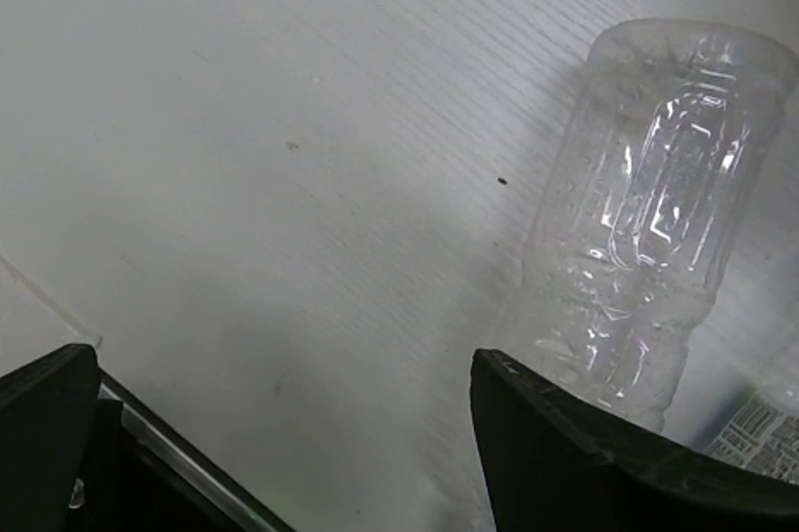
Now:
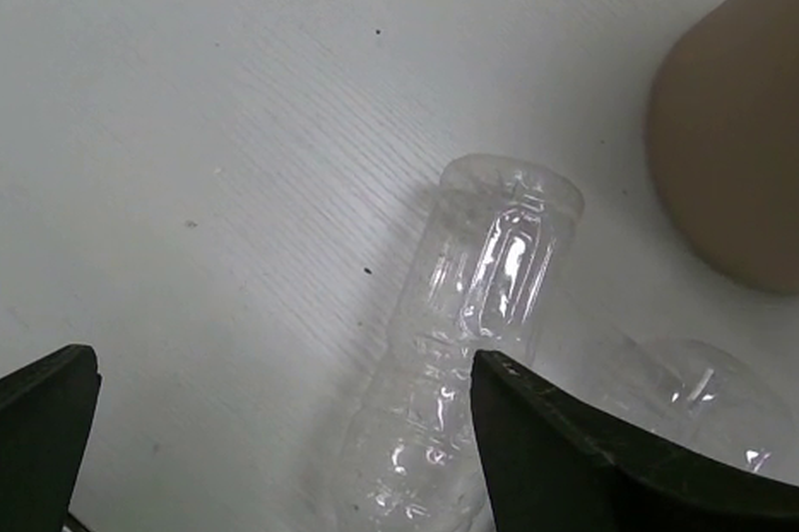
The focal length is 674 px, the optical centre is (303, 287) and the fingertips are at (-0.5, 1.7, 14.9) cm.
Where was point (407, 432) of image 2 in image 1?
[557, 368]
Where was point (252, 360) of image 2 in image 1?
[371, 291]
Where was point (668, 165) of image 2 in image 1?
out of view
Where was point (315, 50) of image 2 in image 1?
out of view
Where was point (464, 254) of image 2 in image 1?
[626, 148]
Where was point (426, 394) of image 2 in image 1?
[576, 324]
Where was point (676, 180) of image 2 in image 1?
out of view
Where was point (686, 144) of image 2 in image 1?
out of view
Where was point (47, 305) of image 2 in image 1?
[155, 247]
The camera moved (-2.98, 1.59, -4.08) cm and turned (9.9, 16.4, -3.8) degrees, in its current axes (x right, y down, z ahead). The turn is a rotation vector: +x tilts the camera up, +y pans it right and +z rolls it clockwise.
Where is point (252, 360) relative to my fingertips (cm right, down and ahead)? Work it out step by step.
In image 1: (371, 291)
Lens distortion: small
Corrected for the turn = (371, 291) rotated by (-9.9, -16.4, 3.8) degrees = (171, 408)
Parallax in x = 171 − 252 = -81 px
Pixels from centre = 171 − 303 = -132 px
Depth = (focal length × move right − pixels from centre × move ahead) / parallax = (674 × (-2.98) − (-132) × (-4.08)) / (-81) = (-2008.52 − 538.56) / (-81) = -2547.08 / (-81) = 31.4 cm
Right of the camera = (x − centre x) × depth / focal length = (252 − 303) × 31.4 / 674 = -2.4 cm
Down from the camera = (y − centre y) × depth / focal length = (360 − 287) × 31.4 / 674 = 3.4 cm
From the fingertips = (right, down, depth) − fingertips = (-2.4, 3.4, 31.4) − (-0.5, 1.7, 14.9) = (-1.9, 1.7, 16.5) cm
If I closed now, would that point be between the fingertips? no
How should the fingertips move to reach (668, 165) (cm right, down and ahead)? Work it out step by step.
In image 1: out of view, so can't triangulate
Depth ≈ 32.5 cm
Right of the camera ≈ 17.8 cm
Down from the camera ≈ -5.9 cm
From the fingertips = (right, down, depth) − fingertips = (17.8, -5.9, 32.5) − (-0.5, 1.7, 14.9) = (18.3, -7.6, 17.6) cm
If I closed now, would that point be between the fingertips? no
